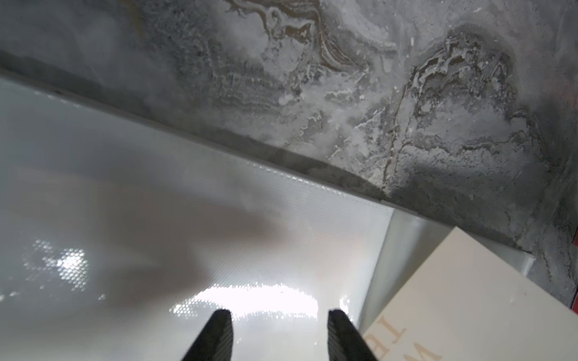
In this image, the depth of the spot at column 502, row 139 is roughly 8.3 inches.
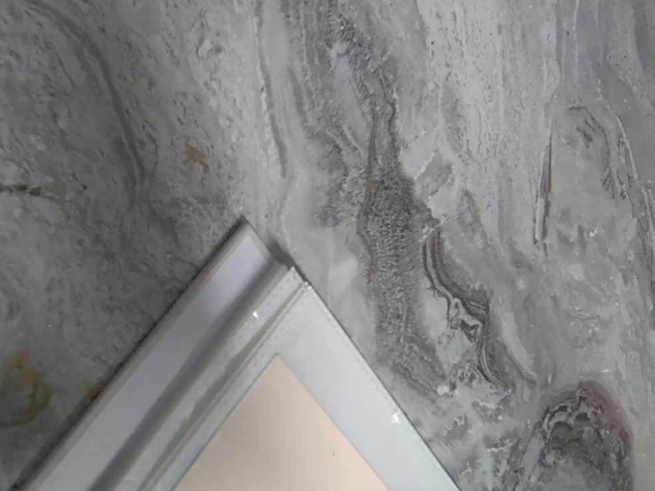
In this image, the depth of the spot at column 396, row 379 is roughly 7.2 inches.
